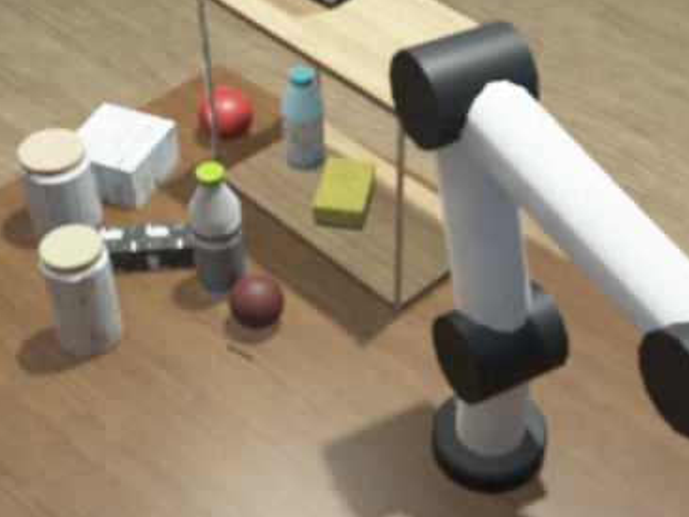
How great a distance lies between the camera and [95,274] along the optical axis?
1330mm

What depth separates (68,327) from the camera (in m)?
1.375

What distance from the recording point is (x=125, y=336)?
4.708 feet

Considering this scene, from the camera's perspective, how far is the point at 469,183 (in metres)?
1.069

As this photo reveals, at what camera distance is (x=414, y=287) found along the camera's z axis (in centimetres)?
146.6

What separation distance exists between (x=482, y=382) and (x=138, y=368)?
0.460 meters

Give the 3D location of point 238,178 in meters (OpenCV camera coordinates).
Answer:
(-0.145, -0.111, 1.623)

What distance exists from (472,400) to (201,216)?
16.40 inches

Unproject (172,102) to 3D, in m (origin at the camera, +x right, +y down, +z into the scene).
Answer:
(-0.256, -0.234, 1.770)

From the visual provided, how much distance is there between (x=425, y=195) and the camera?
1.592m

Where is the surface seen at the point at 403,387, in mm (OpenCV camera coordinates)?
(69, 150, 1369)

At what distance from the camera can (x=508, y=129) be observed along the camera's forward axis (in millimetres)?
1007

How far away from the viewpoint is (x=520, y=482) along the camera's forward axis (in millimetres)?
1253

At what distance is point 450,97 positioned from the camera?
1.010 meters

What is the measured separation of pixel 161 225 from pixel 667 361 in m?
0.775
